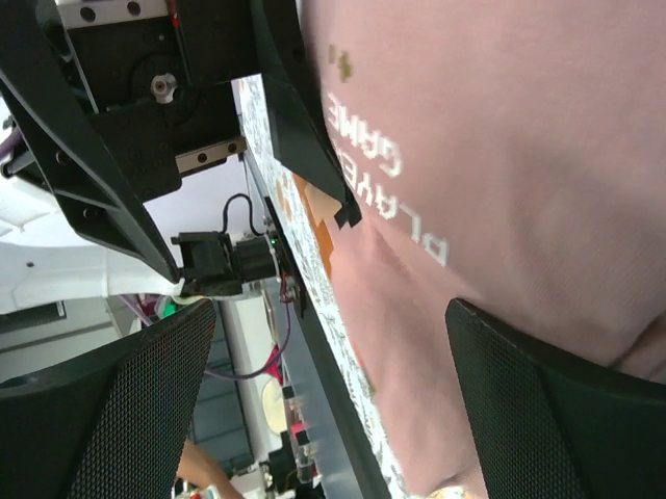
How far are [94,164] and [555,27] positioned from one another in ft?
0.519

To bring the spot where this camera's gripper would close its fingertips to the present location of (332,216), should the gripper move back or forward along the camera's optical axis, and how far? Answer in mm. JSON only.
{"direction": "forward", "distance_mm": 70}

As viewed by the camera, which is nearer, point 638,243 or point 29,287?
point 638,243

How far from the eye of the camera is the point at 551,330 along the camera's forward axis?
10.1 cm

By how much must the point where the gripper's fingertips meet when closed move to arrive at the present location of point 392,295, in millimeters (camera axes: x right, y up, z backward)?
(26, 2, -23)

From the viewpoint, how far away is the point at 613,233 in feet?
0.253

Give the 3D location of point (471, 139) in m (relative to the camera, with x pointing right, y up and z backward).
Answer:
(0.035, 0.029, -0.103)

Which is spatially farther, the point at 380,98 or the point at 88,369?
the point at 380,98

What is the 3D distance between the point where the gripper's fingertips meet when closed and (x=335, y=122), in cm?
7.7

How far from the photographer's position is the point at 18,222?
0.323 m

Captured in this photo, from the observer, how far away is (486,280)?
0.385ft

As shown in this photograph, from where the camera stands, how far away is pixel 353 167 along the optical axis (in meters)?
0.166

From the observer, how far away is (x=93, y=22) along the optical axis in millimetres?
177

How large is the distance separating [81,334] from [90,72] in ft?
11.280

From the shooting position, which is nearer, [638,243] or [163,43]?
[638,243]

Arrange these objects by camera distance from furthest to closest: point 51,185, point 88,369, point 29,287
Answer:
point 29,287 > point 51,185 > point 88,369

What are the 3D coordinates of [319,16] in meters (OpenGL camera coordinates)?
(-0.005, 0.098, -0.167)

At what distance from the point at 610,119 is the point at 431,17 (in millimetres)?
54

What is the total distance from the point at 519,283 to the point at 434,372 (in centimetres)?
6.9

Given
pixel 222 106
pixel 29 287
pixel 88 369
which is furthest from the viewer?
pixel 29 287

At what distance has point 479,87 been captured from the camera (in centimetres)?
9.5

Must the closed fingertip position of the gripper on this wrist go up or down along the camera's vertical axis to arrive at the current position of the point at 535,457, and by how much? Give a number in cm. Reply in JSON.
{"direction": "down", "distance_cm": 2.3}

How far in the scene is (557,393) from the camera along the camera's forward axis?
0.075 meters

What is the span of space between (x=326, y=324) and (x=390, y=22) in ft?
1.115

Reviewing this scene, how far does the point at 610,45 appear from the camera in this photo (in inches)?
2.62

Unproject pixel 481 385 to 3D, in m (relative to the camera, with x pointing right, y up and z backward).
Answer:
(0.041, -0.037, -0.114)

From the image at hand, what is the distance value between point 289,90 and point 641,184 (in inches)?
6.68
